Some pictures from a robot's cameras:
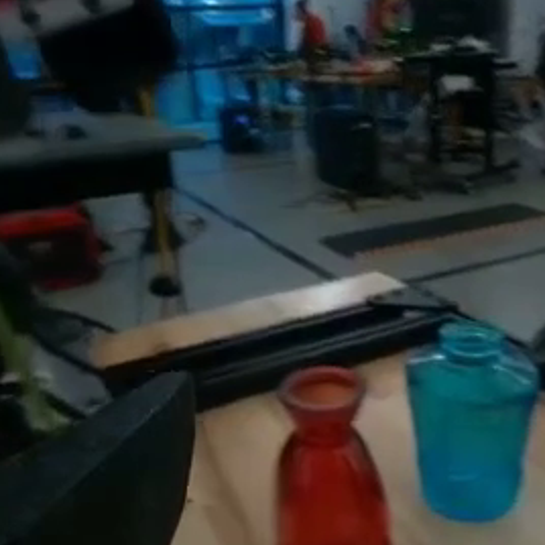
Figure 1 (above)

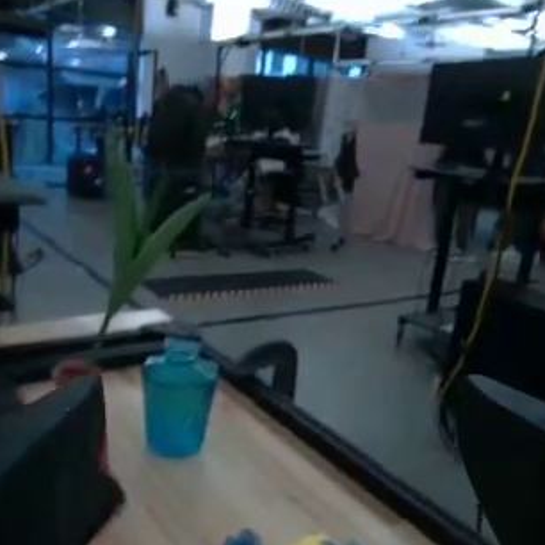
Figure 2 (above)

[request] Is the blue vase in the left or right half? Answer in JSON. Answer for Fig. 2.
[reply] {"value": "left"}
